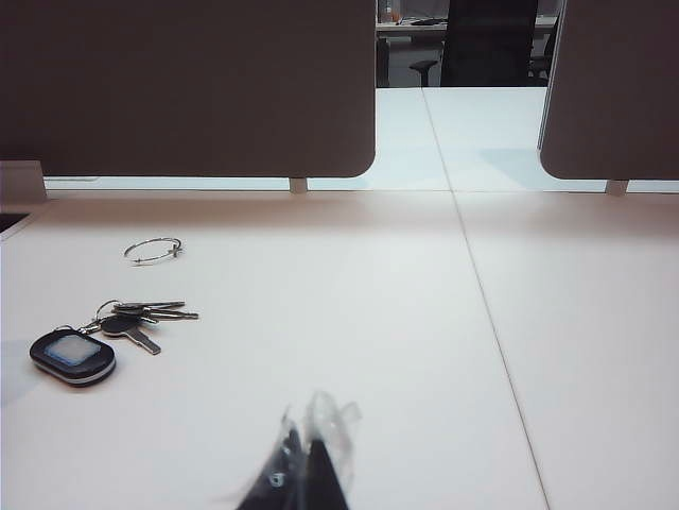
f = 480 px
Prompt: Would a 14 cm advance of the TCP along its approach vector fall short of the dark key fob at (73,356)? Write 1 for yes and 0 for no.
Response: 1

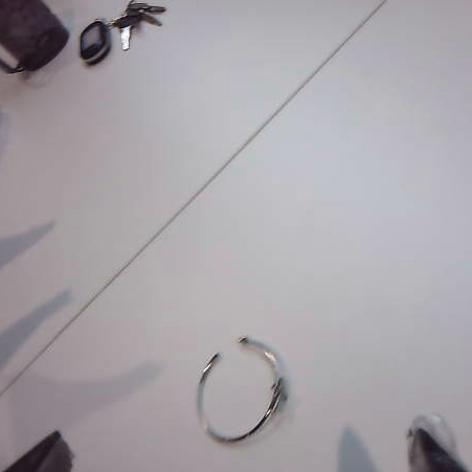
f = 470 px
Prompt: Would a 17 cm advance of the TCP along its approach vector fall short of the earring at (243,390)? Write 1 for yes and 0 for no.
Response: 0

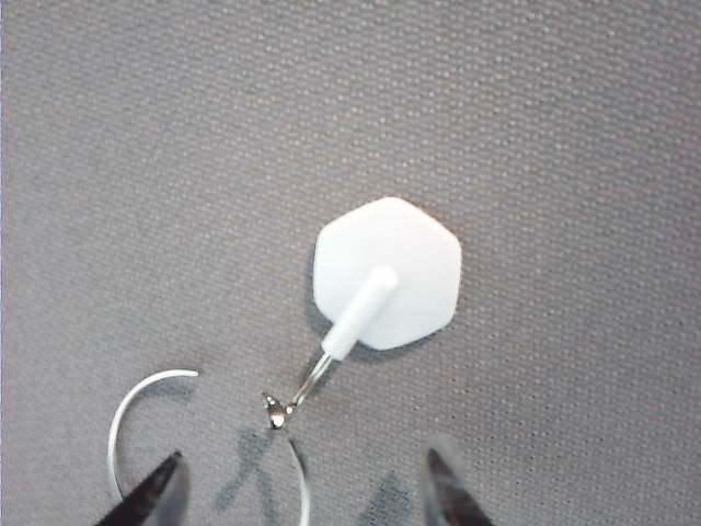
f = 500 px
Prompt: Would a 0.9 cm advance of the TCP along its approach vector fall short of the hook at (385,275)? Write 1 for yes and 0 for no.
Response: 1

